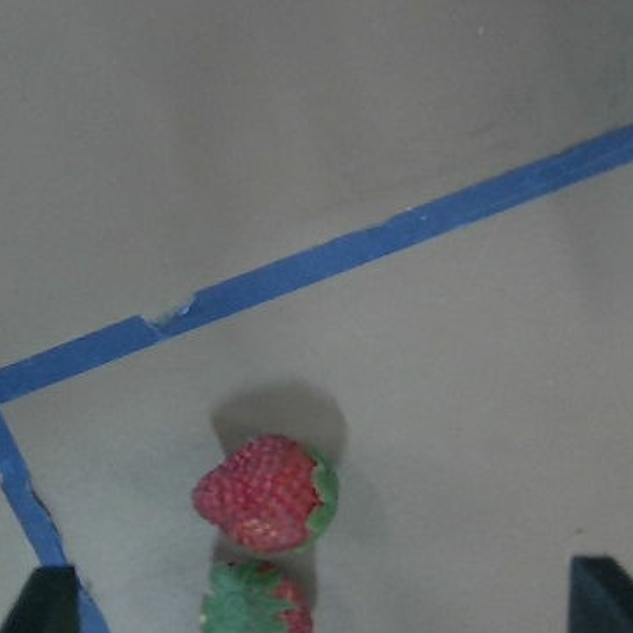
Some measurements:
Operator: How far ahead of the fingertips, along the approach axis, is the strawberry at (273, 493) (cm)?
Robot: Approximately 4.9 centimeters.
